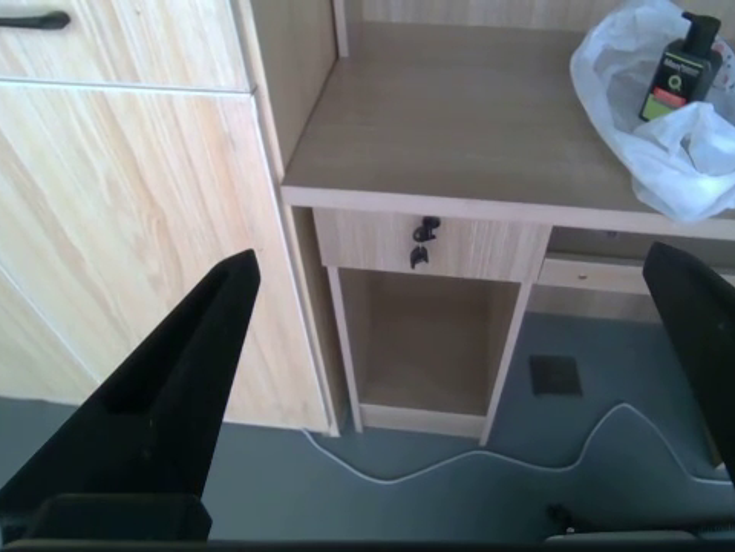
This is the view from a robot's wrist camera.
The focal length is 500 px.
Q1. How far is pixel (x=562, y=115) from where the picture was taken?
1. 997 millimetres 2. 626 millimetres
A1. 2

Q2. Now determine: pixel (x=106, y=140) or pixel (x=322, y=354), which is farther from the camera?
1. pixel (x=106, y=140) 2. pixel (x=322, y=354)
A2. 2

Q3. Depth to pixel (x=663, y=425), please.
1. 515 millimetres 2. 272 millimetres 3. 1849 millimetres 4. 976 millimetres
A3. 4

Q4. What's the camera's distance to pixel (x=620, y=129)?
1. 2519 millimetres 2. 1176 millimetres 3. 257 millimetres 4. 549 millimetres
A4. 4

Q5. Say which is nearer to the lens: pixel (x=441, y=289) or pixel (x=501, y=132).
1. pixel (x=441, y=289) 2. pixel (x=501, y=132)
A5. 2

